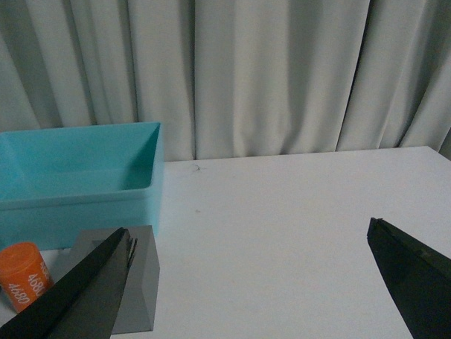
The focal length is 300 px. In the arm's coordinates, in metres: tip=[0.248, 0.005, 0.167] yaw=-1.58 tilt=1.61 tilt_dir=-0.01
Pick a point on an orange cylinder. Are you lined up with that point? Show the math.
Orange cylinder: pixel (20, 271)
Where the gripper would land, going straight down: below the picture
Gap right in the picture ≈ -0.218 m
Gap up in the picture ≈ 0.142 m
Picture right, in the arm's axes = (cos(yaw), sin(yaw)) = (cos(-1.58), sin(-1.58)) = (-0.009, -1.000)
Picture up, in the arm's axes = (-sin(yaw), cos(yaw)) = (1.000, -0.009)
Move = gap right × picture right + gap up × picture up = -0.218 × (-0.009, -1.000) + 0.142 × (1.000, -0.009) = (0.144, 0.217) m
Target = tip + move = (0.248, 0.005) + (0.144, 0.217) = (0.392, 0.222) m
Distance to move = √(0.144² + 0.217²) = 0.260 m
Lined up (within 0.02 m)? 0.260 ≥ 0.02, so no
